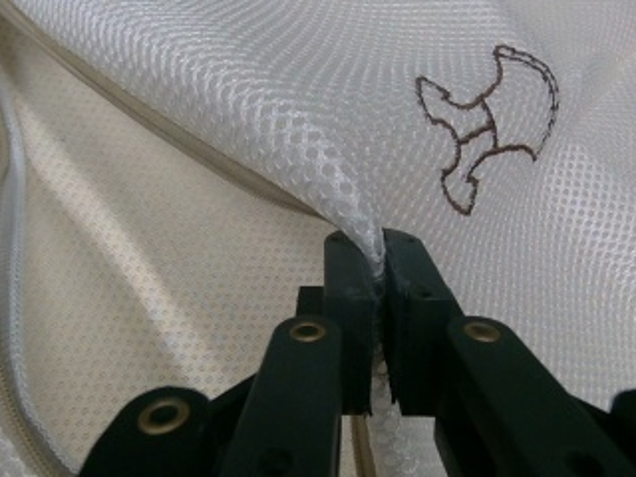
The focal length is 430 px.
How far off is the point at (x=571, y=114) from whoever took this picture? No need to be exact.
About 0.22 metres.

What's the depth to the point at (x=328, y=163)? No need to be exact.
About 0.11 metres.

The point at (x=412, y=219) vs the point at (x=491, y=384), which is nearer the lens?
The point at (x=491, y=384).

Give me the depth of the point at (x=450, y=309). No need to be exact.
About 0.08 metres.

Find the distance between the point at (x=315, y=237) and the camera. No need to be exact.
About 0.17 metres.

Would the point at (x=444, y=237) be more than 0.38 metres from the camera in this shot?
No.

